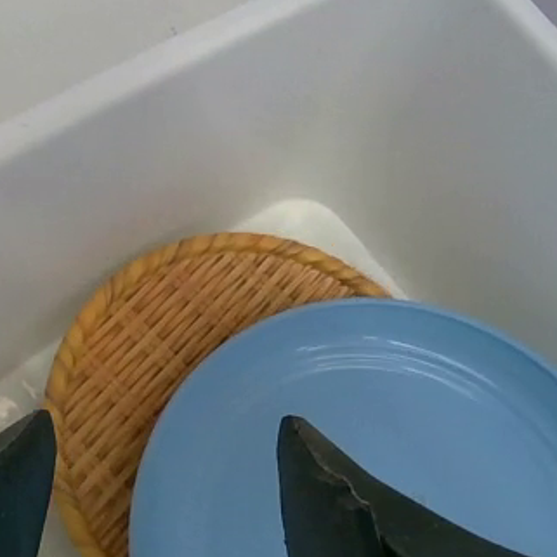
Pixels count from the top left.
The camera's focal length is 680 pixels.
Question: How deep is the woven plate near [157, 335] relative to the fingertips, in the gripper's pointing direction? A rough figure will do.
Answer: 105 mm

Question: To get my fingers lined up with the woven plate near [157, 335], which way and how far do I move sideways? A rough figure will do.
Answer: 10 mm left

